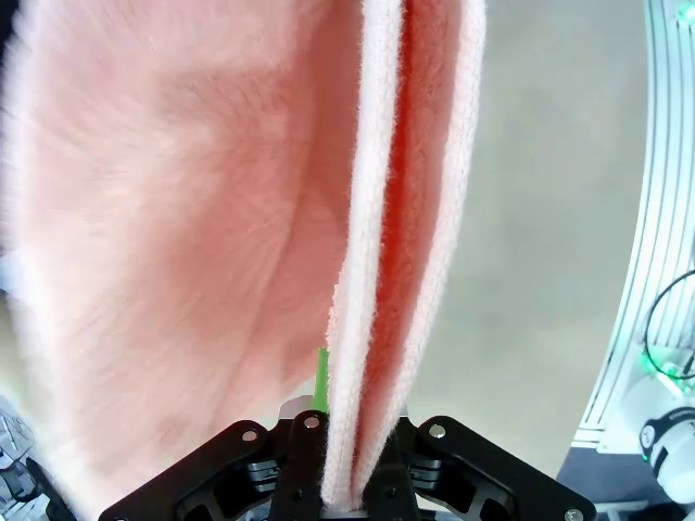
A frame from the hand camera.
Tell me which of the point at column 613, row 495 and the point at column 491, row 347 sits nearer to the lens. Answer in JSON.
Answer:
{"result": "point at column 491, row 347"}
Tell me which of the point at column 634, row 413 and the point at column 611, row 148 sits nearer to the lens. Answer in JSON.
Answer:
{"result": "point at column 611, row 148"}
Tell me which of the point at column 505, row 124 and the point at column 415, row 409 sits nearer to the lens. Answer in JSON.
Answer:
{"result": "point at column 505, row 124"}
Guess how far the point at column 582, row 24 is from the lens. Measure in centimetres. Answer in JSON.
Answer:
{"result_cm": 36.2}
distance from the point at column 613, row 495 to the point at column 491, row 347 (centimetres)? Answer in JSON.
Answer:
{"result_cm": 186.4}
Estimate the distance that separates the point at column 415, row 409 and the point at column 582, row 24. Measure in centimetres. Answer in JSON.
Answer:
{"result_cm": 57.6}
